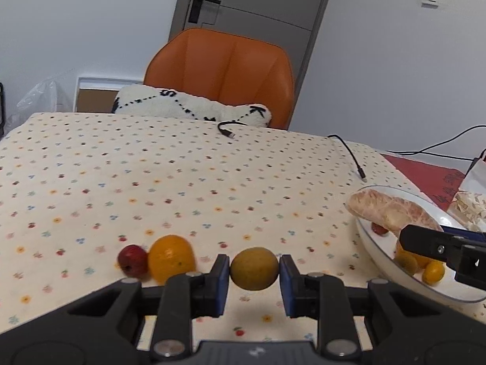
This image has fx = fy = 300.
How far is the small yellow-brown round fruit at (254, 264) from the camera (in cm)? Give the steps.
True size ~ 2.3 cm
Endpoints: (254, 247), (254, 291)
Apparent size = 291 - 247 = 44 px
Distance = focal length * true size / apparent size = 300 * 2.3 / 44 = 15.7 cm
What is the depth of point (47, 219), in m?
0.22
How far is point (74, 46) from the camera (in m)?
1.25
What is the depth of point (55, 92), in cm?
117.6
